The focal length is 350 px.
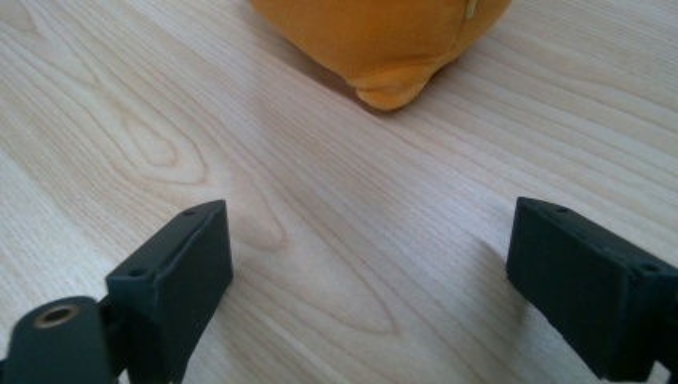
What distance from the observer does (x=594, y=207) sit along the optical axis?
112 millimetres

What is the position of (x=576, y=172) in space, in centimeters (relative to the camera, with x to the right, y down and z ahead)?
(8.2, -0.7, 11.9)

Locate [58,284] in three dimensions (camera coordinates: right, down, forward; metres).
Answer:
(-0.081, 0.027, 0.100)

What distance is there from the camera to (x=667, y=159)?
12.1cm

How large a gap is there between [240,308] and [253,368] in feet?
0.053

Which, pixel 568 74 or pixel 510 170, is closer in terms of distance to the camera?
pixel 510 170

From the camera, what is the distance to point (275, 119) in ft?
0.426

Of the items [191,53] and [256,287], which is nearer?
[256,287]

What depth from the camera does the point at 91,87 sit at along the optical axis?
13.8 cm

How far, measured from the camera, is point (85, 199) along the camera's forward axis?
0.114m

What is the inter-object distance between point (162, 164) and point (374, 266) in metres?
0.081

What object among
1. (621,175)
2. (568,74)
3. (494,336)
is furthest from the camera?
(568,74)

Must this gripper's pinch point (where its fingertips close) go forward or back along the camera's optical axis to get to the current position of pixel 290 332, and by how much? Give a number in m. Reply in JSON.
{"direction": "back", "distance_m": 0.018}

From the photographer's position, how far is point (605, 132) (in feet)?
0.416

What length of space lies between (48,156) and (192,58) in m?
0.064

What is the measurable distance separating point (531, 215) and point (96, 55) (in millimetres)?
174

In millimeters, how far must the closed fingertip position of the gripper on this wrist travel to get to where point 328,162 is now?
22

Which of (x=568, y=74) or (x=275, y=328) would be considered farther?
(x=568, y=74)

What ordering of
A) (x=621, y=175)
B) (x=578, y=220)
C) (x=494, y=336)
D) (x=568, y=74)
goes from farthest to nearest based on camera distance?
1. (x=568, y=74)
2. (x=621, y=175)
3. (x=494, y=336)
4. (x=578, y=220)

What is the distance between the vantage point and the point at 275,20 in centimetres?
11.6

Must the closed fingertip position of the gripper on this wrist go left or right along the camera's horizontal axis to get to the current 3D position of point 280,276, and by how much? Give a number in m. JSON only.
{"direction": "left", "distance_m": 0.026}

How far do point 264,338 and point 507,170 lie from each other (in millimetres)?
95

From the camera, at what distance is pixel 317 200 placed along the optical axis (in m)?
0.114

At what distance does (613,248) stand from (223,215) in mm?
79

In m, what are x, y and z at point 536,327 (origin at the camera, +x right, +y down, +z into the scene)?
(0.055, 0.037, 0.095)

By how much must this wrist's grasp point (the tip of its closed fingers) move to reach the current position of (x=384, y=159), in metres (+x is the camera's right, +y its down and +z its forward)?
(0.007, -0.018, 0.009)

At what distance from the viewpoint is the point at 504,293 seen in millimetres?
99
